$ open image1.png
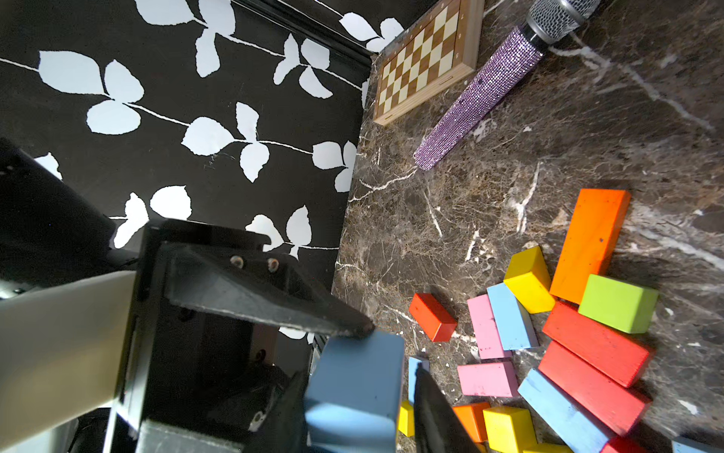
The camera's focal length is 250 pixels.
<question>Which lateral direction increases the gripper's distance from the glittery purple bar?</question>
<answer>left</answer>
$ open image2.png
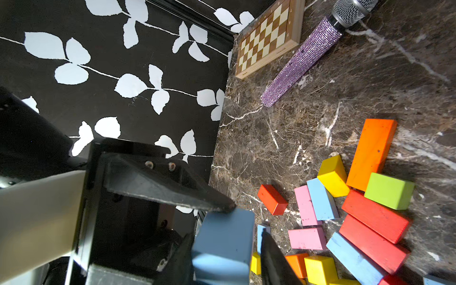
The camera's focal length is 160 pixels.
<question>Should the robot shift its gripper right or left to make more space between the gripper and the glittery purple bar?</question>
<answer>left</answer>
